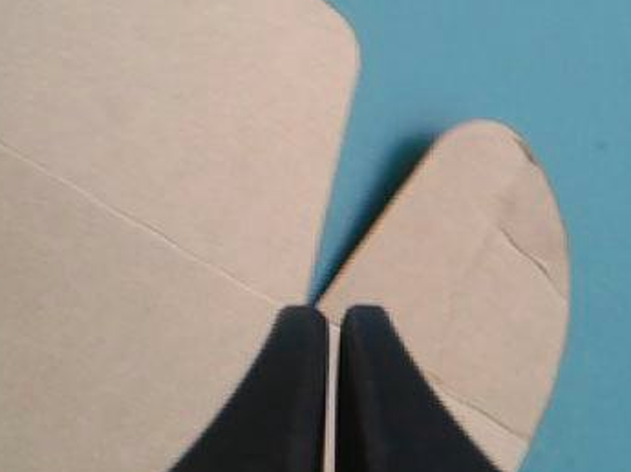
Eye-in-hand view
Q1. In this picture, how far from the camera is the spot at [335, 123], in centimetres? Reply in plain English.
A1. Measured from the camera, the spot at [335, 123] is 31.2 centimetres away.

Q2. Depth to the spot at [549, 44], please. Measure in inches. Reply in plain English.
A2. In this image, the depth of the spot at [549, 44] is roughly 13.5 inches.

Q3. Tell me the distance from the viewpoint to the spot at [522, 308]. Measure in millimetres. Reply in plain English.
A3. From the lens, the spot at [522, 308] is about 342 millimetres away.

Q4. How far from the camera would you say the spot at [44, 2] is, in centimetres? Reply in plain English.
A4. The spot at [44, 2] lies at roughly 27.6 centimetres from the camera.

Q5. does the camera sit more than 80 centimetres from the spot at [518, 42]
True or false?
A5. false

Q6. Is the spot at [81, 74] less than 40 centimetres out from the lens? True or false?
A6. true

